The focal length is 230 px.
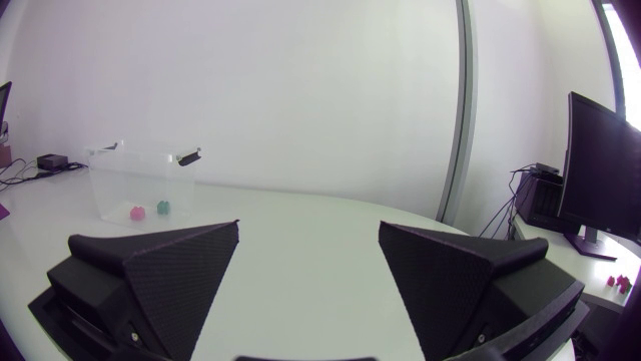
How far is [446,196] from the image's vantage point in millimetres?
661

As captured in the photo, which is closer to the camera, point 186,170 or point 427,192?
point 186,170

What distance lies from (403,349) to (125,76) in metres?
1.161

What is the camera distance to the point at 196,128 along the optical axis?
2.422 feet

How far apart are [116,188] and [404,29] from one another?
41.83 inches

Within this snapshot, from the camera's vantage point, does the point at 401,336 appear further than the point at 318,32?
No

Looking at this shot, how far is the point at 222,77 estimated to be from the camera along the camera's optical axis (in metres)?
0.710

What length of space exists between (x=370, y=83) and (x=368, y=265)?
62.2cm

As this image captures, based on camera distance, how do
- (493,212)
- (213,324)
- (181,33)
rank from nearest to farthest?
(213,324)
(181,33)
(493,212)

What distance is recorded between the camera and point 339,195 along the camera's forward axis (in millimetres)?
847

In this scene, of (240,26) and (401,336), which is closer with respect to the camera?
(401,336)

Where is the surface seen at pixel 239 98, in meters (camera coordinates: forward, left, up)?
(0.734, 0.247, 0.242)

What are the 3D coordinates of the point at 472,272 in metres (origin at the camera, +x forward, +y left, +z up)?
(0.042, -0.040, -0.026)

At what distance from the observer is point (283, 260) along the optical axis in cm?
40.2

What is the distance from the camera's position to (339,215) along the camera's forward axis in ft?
2.121

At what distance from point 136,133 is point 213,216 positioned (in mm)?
549

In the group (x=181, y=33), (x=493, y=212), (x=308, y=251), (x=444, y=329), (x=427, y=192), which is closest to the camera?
(x=444, y=329)

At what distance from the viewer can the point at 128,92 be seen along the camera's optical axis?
26.21 inches

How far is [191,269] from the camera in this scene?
6.2cm

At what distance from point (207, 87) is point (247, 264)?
0.623 metres

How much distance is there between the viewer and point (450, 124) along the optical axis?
0.834 m

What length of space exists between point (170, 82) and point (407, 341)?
3.188ft

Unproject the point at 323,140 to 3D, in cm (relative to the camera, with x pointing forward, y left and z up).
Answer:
(79.6, -4.1, 9.8)
